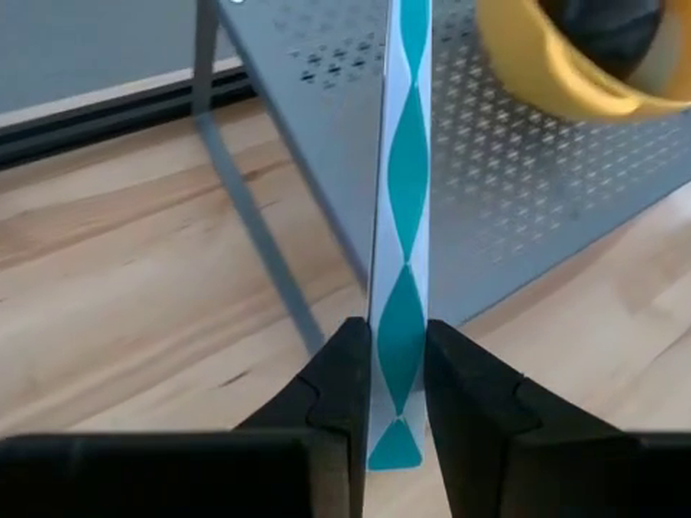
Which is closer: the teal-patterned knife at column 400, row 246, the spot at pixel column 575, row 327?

Depth-wise, of the teal-patterned knife at column 400, row 246 and the spot at pixel column 575, row 327, the nearer is the teal-patterned knife at column 400, row 246.

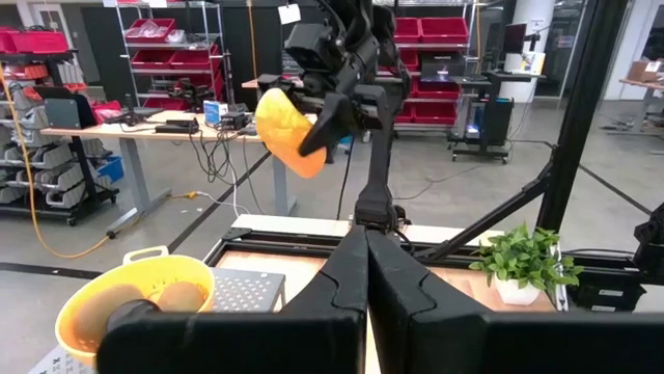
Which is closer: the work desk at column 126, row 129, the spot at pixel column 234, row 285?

Depth-wise, of the work desk at column 126, row 129 and the spot at pixel column 234, row 285, the nearer is the spot at pixel column 234, row 285.

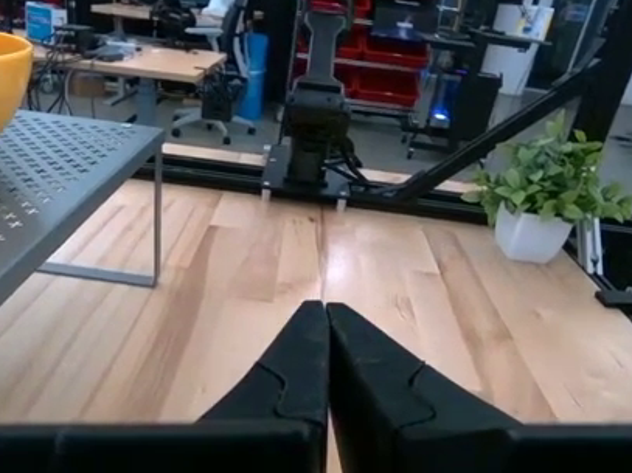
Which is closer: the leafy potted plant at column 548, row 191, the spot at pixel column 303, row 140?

Depth-wise, of the leafy potted plant at column 548, row 191 and the spot at pixel column 303, row 140, the nearer is the leafy potted plant at column 548, row 191.

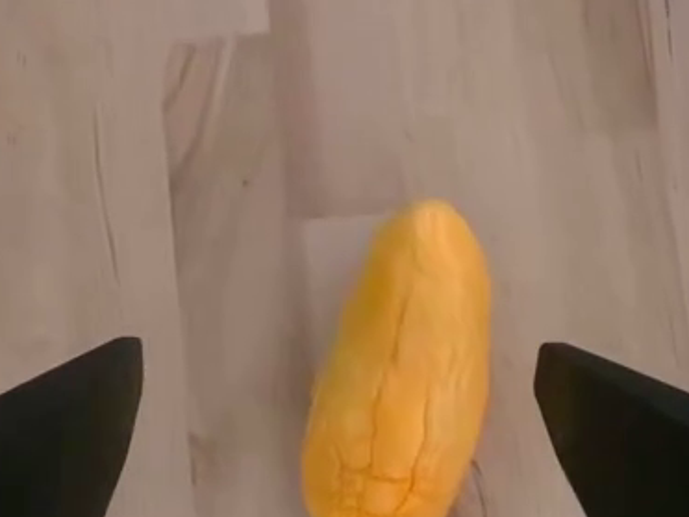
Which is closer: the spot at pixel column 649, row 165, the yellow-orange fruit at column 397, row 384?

Depth-wise, of the spot at pixel column 649, row 165 and the yellow-orange fruit at column 397, row 384, the nearer is the yellow-orange fruit at column 397, row 384.

